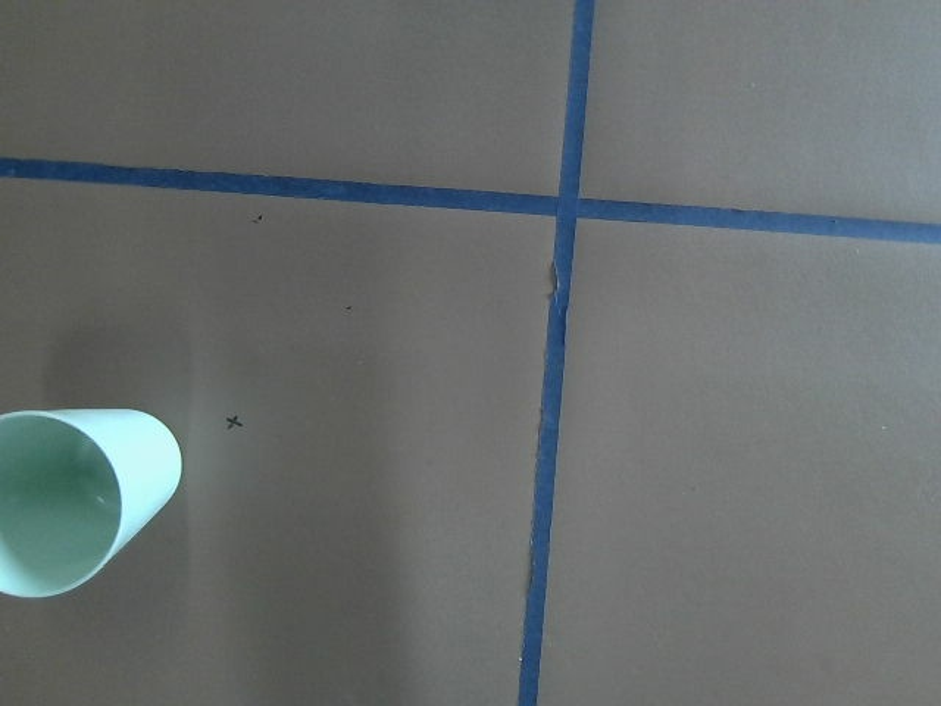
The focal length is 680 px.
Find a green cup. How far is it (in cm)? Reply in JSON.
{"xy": [86, 474], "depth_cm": 35.1}
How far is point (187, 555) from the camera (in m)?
0.358
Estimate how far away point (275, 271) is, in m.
0.351
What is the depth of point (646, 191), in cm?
35.1
